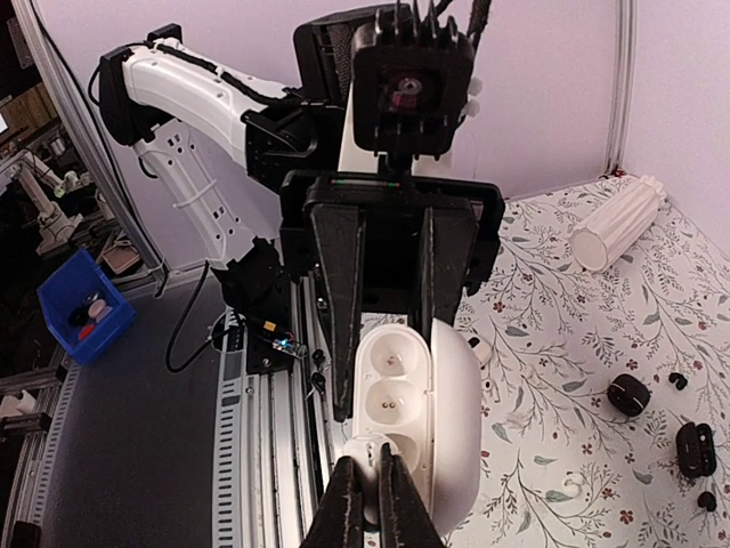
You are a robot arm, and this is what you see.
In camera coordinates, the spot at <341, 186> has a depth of 161mm.
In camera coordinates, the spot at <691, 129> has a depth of 497mm.
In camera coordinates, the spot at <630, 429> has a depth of 354mm.
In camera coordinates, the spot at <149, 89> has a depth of 298mm.
